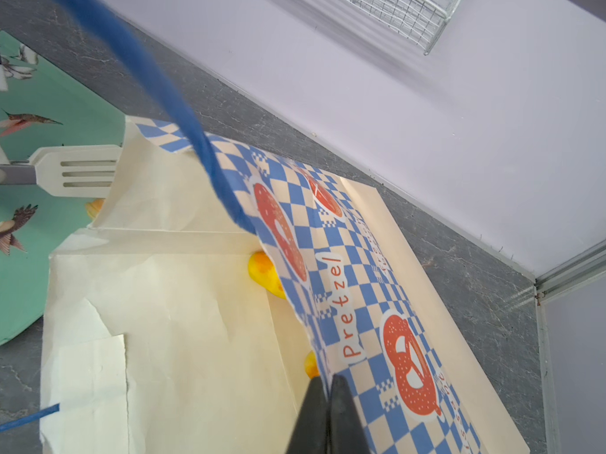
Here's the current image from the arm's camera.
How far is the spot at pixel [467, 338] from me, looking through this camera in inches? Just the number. 17.5
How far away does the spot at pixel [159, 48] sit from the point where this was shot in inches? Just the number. 24.4
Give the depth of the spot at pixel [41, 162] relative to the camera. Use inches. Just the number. 11.7
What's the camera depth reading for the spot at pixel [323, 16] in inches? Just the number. 19.5
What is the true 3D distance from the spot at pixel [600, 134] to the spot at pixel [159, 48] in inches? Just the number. 31.1
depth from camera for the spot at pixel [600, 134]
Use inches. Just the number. 16.2
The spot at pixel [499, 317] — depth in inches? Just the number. 19.2
